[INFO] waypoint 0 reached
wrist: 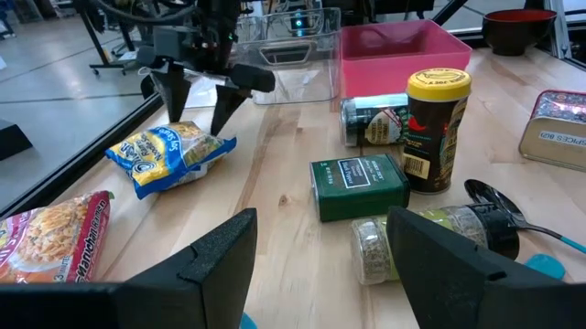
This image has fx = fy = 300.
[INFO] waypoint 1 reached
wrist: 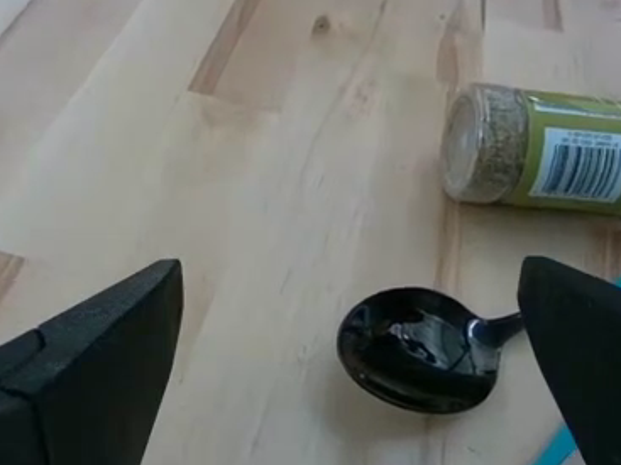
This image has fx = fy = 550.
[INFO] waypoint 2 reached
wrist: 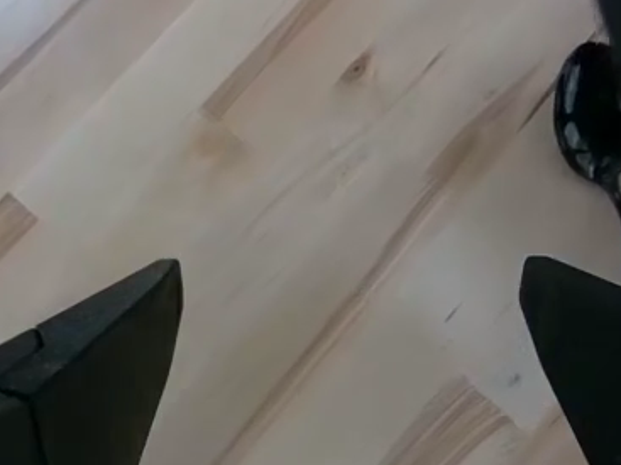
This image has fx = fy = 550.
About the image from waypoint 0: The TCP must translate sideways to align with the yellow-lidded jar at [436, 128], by 10.6 centimetres right.
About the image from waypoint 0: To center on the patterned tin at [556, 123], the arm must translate right.
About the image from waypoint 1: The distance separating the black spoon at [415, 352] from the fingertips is 5.9 centimetres.
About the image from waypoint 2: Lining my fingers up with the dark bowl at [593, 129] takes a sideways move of 12.7 centimetres right.
